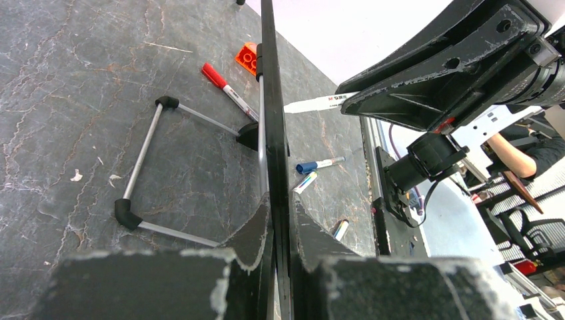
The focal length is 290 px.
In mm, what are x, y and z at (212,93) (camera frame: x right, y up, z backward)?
(-99, 91, -382)

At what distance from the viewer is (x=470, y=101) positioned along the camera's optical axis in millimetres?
216

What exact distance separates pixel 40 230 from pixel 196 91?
0.744 ft

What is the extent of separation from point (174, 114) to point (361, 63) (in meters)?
0.58

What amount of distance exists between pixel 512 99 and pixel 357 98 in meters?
0.13

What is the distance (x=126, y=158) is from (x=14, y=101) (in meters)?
0.08

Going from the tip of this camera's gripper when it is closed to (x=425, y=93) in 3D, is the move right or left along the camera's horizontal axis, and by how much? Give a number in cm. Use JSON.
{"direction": "right", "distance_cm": 11.1}

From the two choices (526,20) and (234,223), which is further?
(234,223)

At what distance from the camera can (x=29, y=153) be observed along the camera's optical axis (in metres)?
0.20

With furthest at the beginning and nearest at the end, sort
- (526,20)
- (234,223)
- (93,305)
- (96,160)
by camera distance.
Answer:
(234,223)
(96,160)
(526,20)
(93,305)

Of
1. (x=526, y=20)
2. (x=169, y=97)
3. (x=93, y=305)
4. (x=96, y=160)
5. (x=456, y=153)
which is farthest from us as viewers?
(x=456, y=153)

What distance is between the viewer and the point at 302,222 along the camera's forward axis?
0.10 meters

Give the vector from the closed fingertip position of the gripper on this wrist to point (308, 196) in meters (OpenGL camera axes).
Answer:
(0.031, -0.029, -0.241)

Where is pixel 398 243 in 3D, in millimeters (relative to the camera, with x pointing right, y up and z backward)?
(185, -137, -478)

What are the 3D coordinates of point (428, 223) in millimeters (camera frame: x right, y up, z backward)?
(309, -136, -628)

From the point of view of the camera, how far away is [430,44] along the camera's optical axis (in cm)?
21.0

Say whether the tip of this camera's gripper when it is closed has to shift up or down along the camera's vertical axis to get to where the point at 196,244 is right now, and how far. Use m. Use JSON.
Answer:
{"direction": "down", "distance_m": 0.052}

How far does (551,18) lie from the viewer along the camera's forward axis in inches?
6.78

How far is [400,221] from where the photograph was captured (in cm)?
52.4

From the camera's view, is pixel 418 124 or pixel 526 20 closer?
pixel 526 20

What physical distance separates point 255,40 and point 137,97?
351 millimetres

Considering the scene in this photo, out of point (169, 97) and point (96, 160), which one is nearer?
point (96, 160)

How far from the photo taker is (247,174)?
13.27 inches

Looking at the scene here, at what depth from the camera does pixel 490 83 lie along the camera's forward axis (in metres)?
0.20

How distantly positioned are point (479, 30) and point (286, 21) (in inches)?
23.49

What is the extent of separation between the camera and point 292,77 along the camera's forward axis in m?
0.59

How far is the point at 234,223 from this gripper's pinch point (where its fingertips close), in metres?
0.15
